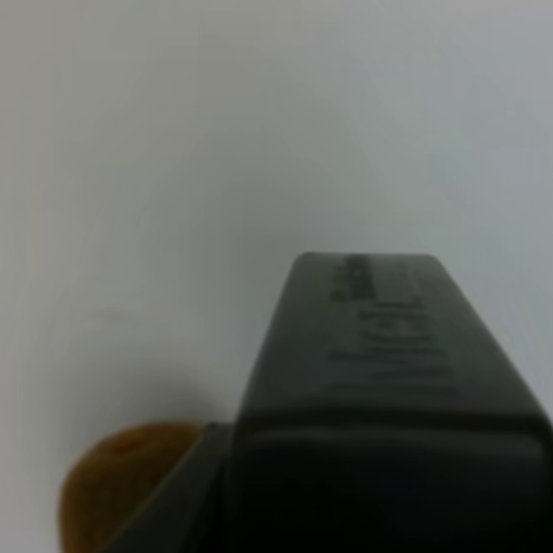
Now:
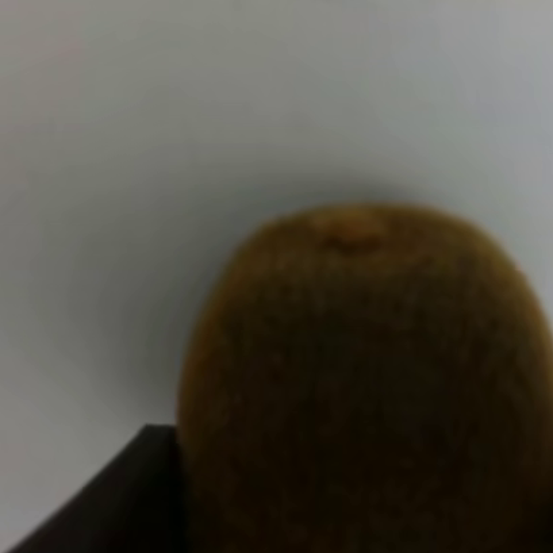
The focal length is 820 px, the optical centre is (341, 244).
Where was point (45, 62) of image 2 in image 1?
[9, 342]
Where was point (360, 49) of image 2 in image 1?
[155, 313]
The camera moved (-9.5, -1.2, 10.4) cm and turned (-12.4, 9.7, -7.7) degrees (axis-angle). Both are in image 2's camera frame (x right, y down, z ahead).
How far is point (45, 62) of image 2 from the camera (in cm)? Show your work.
In image 1: (9, 342)
Lens distortion: small
Corrected for the turn = (9, 342) rotated by (12.4, -9.7, 7.7) degrees = (-167, 105)
Parallax in x = -167 - 45 = -212 px
Pixels from centre = -167 - 341 = -508 px
Depth = (focal length * move right - pixels from centre * move ahead) / parallax = (820 * (-9.5) - (-508) * 10.4) / (-212) = (-7790 - (-5283.2)) / (-212) = -2506.8 / (-212) = 11.8 cm
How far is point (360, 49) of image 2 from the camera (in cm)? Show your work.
In image 1: (155, 313)
Lens distortion: small
Corrected for the turn = (155, 313) rotated by (12.4, -9.7, 7.7) degrees = (3, 97)
Parallax in x = 3 - 360 = -357 px
Pixels from centre = 3 - 341 = -338 px
Depth = (focal length * move right - pixels from centre * move ahead) / parallax = (820 * (-9.5) - (-338) * 10.4) / (-357) = (-7790 - (-3515.2)) / (-357) = -4274.8 / (-357) = 12.0 cm
